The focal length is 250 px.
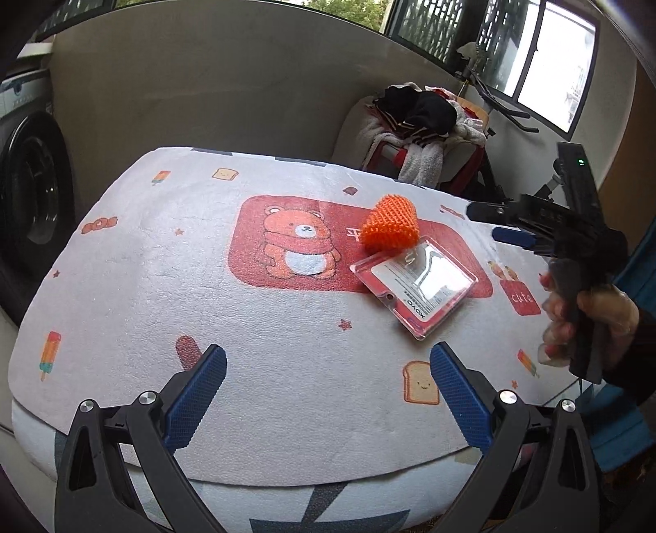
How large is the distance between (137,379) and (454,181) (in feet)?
4.44

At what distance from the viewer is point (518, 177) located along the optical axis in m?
1.17

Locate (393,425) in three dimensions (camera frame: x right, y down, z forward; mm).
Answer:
(54, 123, 172)

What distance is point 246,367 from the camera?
0.596 feet

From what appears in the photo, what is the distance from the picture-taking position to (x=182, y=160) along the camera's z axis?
38.3 cm

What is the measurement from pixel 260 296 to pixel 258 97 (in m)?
0.98

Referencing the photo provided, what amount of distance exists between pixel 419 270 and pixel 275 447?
0.813ft

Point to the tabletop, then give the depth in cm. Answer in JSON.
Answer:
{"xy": [135, 263], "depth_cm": 21.5}

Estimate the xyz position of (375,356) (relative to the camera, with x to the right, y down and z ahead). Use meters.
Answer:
(0.044, 0.075, 0.215)

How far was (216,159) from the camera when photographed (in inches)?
16.23

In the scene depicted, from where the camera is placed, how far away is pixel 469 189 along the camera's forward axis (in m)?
1.24

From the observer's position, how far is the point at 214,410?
5.94 inches

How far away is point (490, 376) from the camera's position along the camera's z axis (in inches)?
8.65

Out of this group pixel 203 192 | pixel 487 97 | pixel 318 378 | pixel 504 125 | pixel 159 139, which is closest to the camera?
pixel 318 378

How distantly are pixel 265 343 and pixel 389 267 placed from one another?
0.534 ft

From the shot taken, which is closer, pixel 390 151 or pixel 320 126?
pixel 390 151

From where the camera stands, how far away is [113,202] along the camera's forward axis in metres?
0.27

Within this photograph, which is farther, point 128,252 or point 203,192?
point 203,192
